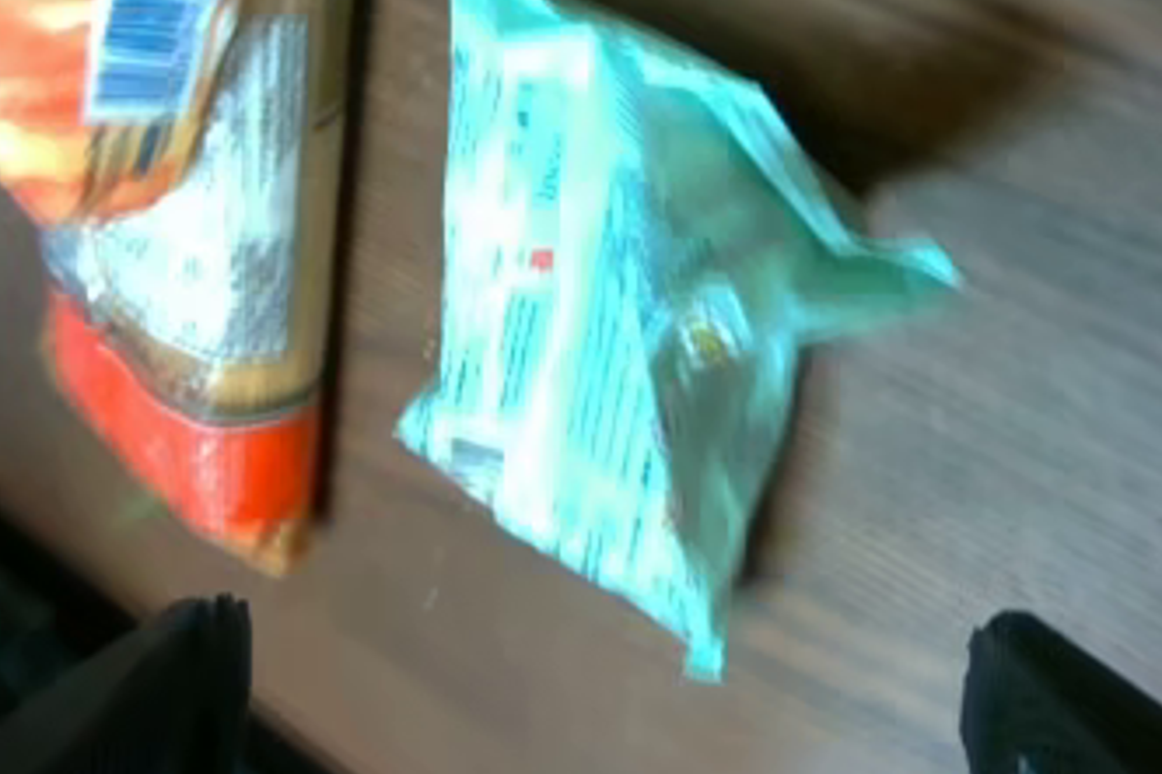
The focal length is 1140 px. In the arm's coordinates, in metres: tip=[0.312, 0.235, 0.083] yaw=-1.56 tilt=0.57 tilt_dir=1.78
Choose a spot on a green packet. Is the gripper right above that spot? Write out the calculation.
Green packet: pixel (659, 257)
Where the gripper would land: (867, 324)
Offset right in the picture ≈ -0.027 m
Offset up in the picture ≈ 0.003 m
Picture right, in the arm's axes = (cos(yaw), sin(yaw)) = (cos(-1.56), sin(-1.56)) = (0.011, -1.000)
Picture up, in the arm's axes = (-sin(yaw), cos(yaw)) = (1.000, 0.011)
Move = offset right · picture right + offset up · picture up = -0.027 · (0.011, -1.000) + 0.003 · (1.000, 0.011) = (0.003, 0.027) m
Target = tip + move = (0.312, 0.235) + (0.003, 0.027) = (0.315, 0.262) m
Distance to move = √(0.003² + 0.027²) = 0.027 m
Lined up (within 0.02 m)? 0.027 ≥ 0.02, so no
